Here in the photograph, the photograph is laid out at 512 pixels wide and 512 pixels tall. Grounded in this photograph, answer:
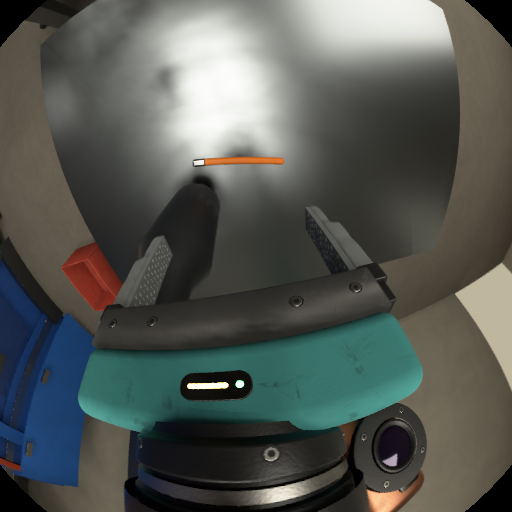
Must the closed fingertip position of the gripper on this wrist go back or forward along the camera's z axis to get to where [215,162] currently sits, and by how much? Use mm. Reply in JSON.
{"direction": "forward", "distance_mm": 172}

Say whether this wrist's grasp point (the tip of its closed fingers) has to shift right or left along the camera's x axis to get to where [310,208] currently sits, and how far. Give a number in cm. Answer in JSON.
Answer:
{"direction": "right", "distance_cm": 5.7}

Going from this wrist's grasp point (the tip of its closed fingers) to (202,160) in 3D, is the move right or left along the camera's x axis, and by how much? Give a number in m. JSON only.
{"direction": "left", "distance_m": 0.078}

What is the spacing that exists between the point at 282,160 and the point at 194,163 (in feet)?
0.520

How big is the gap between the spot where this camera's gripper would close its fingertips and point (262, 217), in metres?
0.271

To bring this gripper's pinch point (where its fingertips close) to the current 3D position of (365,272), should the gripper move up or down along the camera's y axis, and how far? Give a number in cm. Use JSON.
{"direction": "down", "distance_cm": 2.5}

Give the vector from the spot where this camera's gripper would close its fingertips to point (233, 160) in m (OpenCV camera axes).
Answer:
(-0.023, -0.150, 0.173)

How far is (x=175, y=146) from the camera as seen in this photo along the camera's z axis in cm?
30.5

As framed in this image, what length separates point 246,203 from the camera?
15.36 inches

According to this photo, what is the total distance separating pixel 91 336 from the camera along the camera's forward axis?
5.475 feet

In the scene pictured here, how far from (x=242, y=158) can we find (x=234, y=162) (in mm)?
16

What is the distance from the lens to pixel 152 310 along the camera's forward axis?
66 mm

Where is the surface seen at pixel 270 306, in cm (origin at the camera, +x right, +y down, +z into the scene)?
(0.5, 1.6, 6.1)

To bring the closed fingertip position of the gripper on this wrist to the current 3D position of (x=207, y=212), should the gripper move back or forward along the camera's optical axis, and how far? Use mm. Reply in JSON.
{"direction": "forward", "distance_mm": 137}

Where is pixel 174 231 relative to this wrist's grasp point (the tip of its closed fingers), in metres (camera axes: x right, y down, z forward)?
(-0.075, -0.009, 0.059)

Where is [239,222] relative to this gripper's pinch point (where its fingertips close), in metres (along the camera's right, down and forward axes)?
(-0.018, -0.052, 0.264)

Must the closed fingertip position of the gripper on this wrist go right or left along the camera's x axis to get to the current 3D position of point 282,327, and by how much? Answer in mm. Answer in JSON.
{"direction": "right", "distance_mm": 24}

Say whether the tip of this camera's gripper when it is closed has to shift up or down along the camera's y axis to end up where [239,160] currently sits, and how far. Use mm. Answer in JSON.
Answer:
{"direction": "up", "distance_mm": 150}

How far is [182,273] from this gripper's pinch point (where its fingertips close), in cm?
8.4
